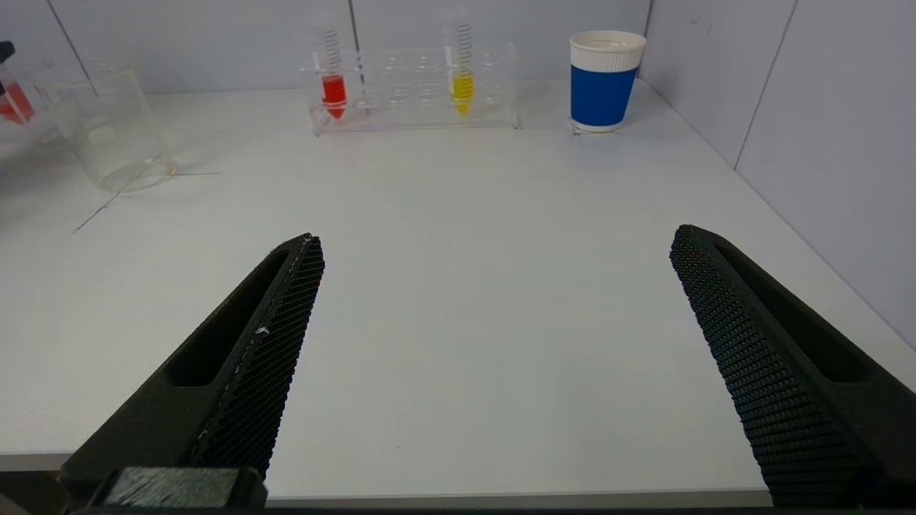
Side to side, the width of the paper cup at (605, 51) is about 0.062 meters.
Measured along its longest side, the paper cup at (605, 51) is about 0.109 meters.
